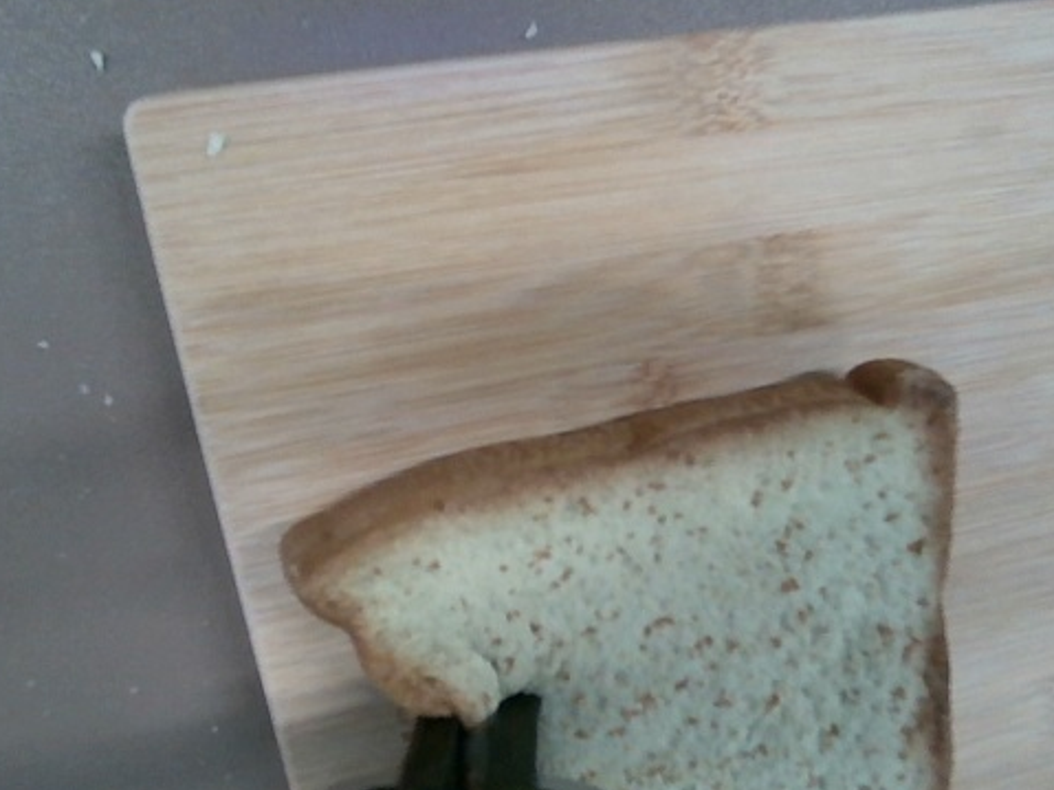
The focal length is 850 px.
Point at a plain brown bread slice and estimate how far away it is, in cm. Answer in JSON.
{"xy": [707, 575], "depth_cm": 15.2}
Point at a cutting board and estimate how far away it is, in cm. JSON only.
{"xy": [430, 258], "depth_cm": 14.5}
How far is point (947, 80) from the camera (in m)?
0.159
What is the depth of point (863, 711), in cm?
16.3
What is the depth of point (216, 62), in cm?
14.3
